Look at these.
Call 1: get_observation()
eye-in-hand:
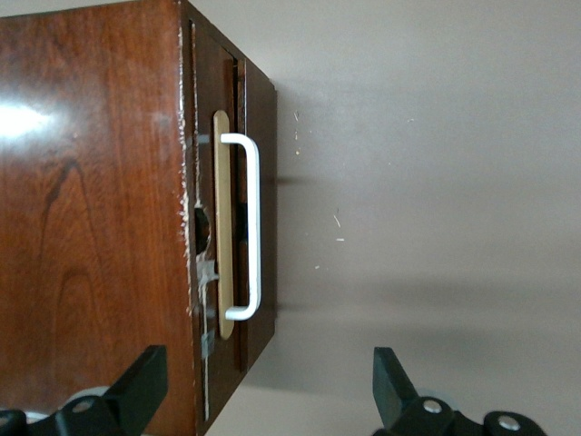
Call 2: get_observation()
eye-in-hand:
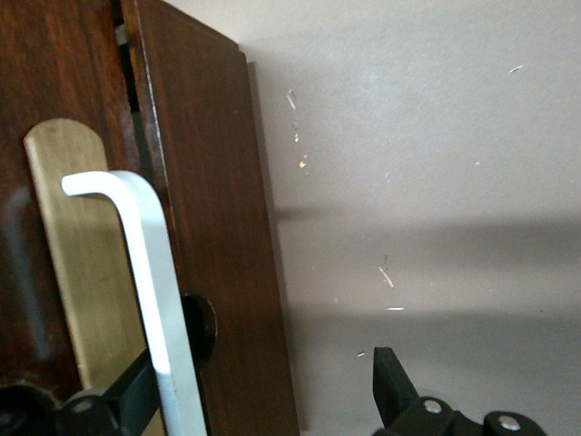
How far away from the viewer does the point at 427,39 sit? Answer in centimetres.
21.3

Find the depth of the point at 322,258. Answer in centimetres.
26.5

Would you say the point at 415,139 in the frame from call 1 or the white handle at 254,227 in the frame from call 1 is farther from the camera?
point at 415,139 in the frame from call 1

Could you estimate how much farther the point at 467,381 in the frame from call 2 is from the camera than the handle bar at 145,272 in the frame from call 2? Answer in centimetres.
12.0

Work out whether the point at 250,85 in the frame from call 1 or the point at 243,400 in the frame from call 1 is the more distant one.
point at 243,400 in the frame from call 1

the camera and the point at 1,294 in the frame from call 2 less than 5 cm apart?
no

